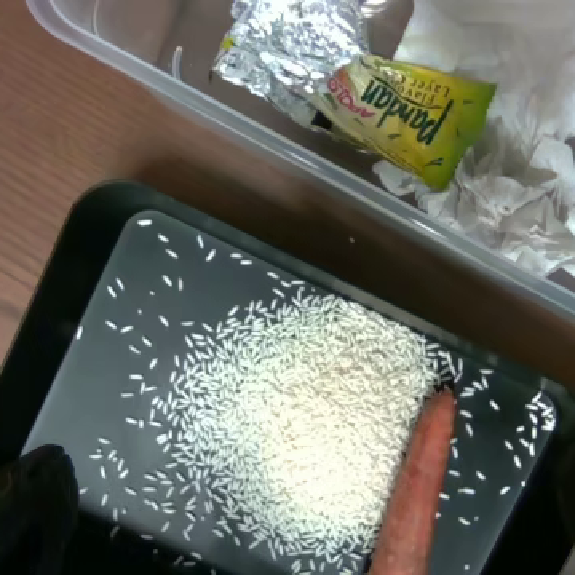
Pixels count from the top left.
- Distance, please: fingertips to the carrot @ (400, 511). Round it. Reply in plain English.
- The Euclidean distance from the gripper fingertips to the carrot @ (400, 511) is 18 cm.
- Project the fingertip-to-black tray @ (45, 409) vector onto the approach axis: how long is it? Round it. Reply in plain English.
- Along the tool axis, the black tray @ (45, 409) sits beyond the tool tip by 14 cm.
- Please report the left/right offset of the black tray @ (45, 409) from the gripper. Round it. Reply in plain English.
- Measured sideways from the fingers, the position of the black tray @ (45, 409) is 14 cm to the left.
